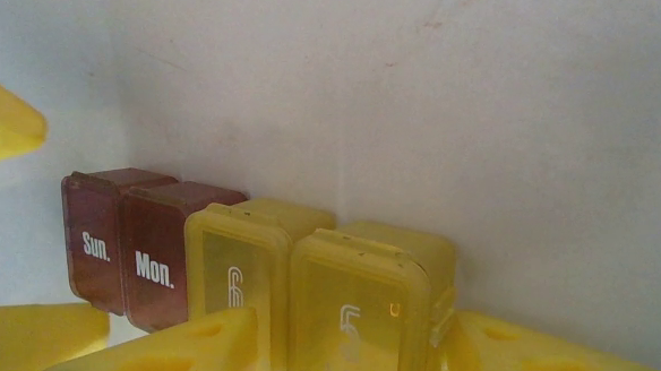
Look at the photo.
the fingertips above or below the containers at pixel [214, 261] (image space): below
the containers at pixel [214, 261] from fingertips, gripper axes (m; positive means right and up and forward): (-0.030, 0.012, 0.007)
